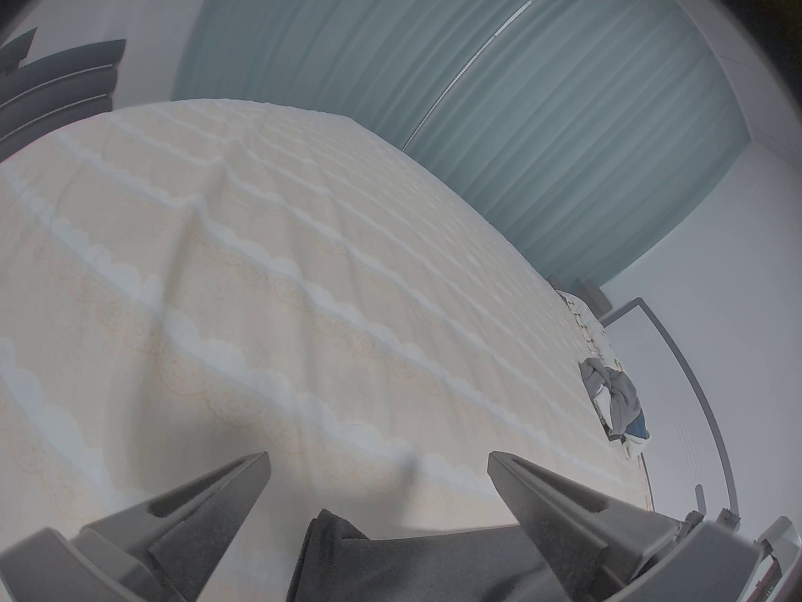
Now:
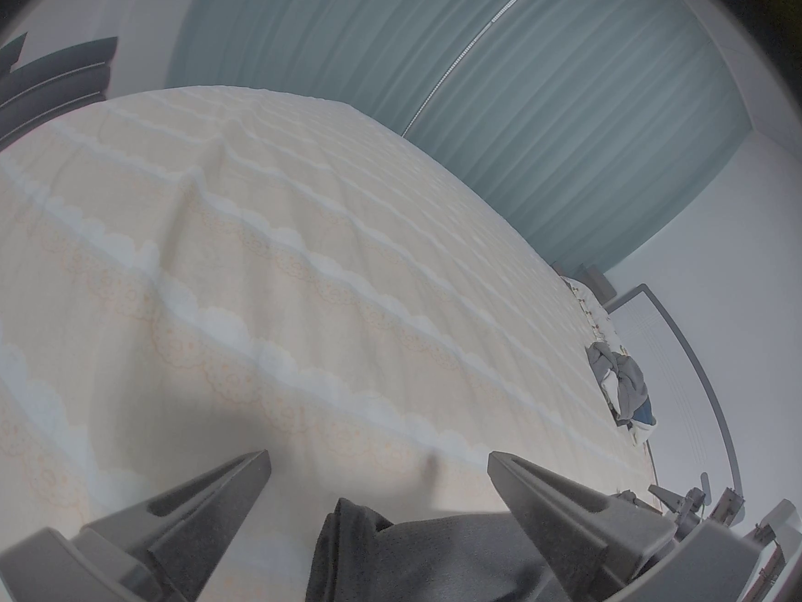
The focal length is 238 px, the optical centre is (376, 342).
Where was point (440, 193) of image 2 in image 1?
[436, 212]
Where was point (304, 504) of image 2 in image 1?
[294, 519]
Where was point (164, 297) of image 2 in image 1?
[169, 329]
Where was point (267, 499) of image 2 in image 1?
[262, 513]
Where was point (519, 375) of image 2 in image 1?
[506, 396]
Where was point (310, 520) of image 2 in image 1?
[299, 533]
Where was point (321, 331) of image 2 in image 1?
[314, 361]
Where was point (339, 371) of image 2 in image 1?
[329, 398]
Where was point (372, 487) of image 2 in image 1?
[356, 505]
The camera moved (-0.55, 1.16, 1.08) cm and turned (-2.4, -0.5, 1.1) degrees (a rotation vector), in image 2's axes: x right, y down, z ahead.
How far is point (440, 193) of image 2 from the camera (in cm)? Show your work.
Match in image 1: (436, 212)
Lens distortion: too large to triangulate
Depth by eye ≈ 45.5 cm
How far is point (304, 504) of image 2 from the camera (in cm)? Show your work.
Match in image 1: (294, 519)
Lens distortion: too large to triangulate
Depth by eye ≈ 7.8 cm
